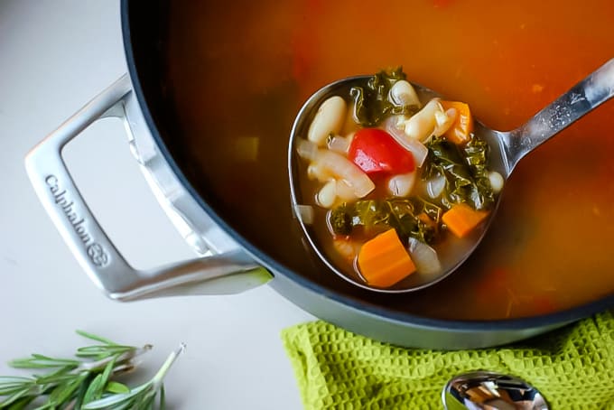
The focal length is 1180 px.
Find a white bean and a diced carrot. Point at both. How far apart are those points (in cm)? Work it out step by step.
White bean: at (327, 120), depth: about 47.5 cm
Diced carrot: at (385, 260), depth: about 45.6 cm
Offset in the image plane: about 6.0 cm
Depth offset = 47.5 - 45.6 = 1.9 cm
Distance = sqrt(offset in the image plane^2 + depth offset^2) = sqrt(6.0^2 + 1.9^2) = 6.3 cm
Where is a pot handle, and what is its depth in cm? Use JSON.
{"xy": [96, 237], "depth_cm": 40.2}
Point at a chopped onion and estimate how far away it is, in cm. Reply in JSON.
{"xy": [346, 172], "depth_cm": 46.8}
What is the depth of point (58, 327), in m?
0.48
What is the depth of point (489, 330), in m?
0.41
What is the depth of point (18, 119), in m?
0.50
